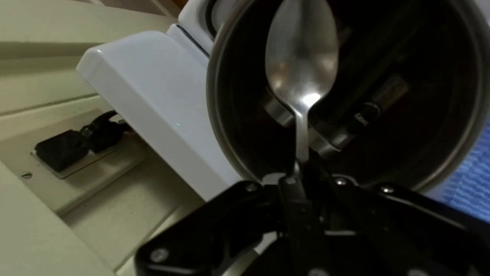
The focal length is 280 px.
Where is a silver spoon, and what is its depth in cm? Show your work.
Pixel: (301, 48)
Edge pixels: (268, 83), (333, 83)
Span in the image = 333 − 268 = 65 px
Physical span ≈ 3.8 cm
Depth = focal length × physical span ÷ span in the image = 280 × 3.8 ÷ 65 = 16.4 cm
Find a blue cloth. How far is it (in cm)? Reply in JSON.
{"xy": [467, 191], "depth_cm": 26.0}
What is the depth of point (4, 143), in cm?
22.4
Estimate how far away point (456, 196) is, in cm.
26.1
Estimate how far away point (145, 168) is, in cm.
31.5
